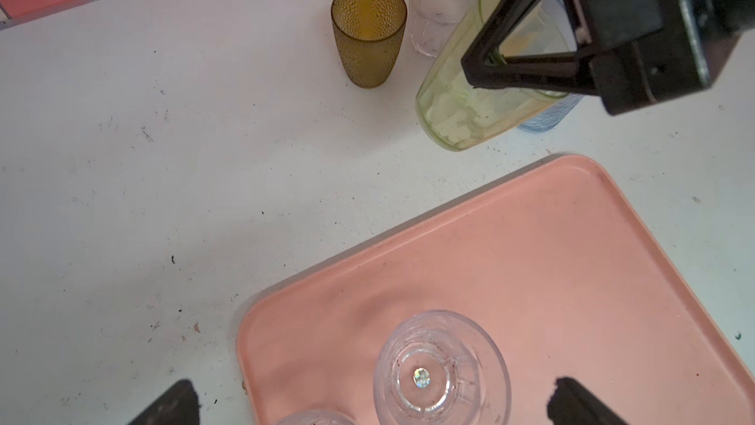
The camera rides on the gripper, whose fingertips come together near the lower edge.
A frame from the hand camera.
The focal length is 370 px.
Find the gripper displacement, left-right and up-down in the camera view, that aligns it with the short brown-amber dimpled tumbler at column 369, row 10. I need it in millimeters. No need to be exact. Write numbers in words. left: zero millimetres, up: seventy-nine millimetres
Would you say the salmon-pink tray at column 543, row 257 is left or right of the gripper? right
How far does the arm still need to advance before the fingertips are even with the salmon-pink tray, in millimeters? No need to be exact. Write numbers in words. two hundred twenty millimetres
